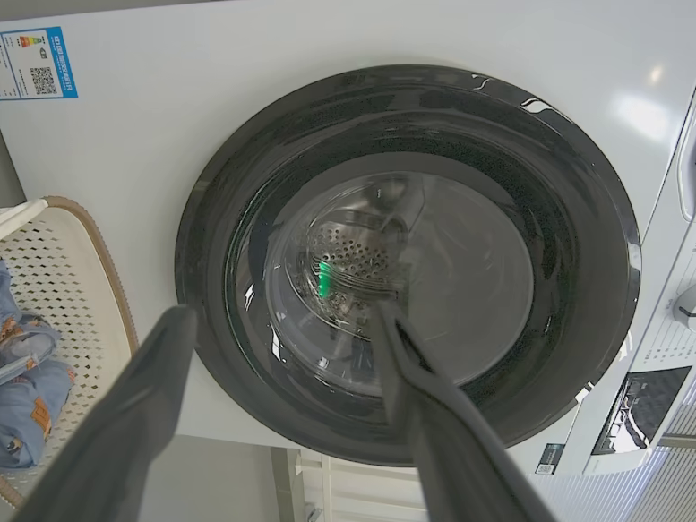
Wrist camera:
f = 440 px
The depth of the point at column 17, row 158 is 17.6 inches.
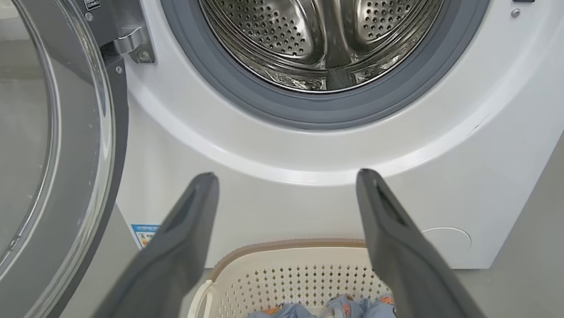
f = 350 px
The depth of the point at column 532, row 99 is 14.2 inches.
